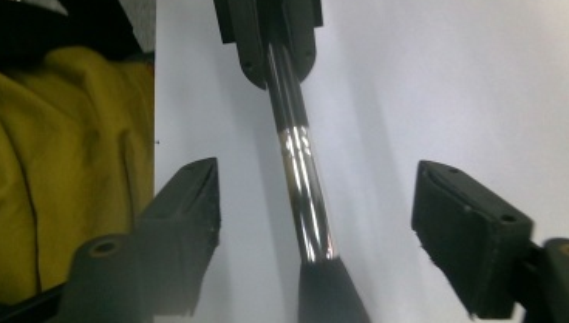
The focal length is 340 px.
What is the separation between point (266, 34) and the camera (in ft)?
0.409

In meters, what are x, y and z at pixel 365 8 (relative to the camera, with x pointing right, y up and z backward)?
(0.049, 0.093, -0.202)

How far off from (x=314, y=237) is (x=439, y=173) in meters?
0.037

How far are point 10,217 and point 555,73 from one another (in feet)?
1.103

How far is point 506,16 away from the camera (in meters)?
0.188

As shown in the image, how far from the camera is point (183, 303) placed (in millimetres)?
69

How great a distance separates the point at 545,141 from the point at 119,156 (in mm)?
271

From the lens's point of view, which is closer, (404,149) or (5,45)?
(404,149)

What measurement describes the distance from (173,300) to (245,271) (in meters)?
0.107

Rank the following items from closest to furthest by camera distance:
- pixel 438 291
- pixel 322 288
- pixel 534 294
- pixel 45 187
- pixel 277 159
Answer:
pixel 534 294
pixel 322 288
pixel 438 291
pixel 277 159
pixel 45 187

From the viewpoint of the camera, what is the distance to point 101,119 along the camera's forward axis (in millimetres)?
270

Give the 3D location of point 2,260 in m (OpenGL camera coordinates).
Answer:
(-0.177, -0.062, -0.211)

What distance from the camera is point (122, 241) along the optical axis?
0.068m

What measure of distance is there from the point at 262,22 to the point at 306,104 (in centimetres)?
7.3

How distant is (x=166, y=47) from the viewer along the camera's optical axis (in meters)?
0.215

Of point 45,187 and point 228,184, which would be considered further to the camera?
point 45,187

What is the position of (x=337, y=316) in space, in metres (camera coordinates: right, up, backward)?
(0.016, -0.047, -0.103)

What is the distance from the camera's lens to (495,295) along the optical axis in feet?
0.228

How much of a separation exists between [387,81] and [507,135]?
6.8 cm

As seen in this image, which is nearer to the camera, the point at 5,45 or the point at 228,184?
the point at 228,184

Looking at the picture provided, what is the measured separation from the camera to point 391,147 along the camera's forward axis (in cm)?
17.8

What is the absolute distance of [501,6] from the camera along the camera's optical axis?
190mm

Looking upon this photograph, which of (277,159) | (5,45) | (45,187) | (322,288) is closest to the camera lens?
(322,288)
